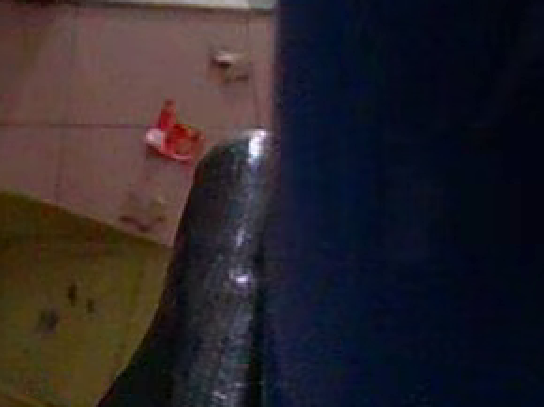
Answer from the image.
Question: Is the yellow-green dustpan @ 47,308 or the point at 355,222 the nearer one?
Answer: point at 355,222

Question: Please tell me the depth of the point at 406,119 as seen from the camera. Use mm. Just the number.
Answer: 47

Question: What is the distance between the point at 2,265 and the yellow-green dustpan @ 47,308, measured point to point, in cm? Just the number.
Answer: 8.0

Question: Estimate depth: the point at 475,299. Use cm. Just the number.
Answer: 4.9

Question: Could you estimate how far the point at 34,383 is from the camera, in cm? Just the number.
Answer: 85.7

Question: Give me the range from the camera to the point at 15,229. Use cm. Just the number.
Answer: 92.9

